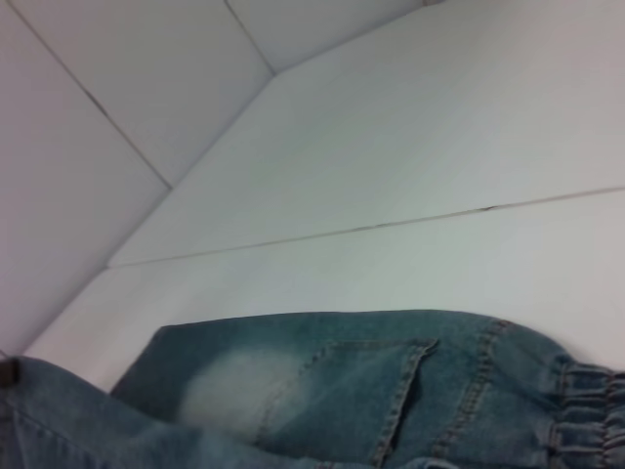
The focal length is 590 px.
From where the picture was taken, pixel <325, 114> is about 92 cm away.
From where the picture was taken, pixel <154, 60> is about 109 cm away.
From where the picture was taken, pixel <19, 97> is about 92 cm away.
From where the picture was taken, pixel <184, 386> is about 56 cm away.
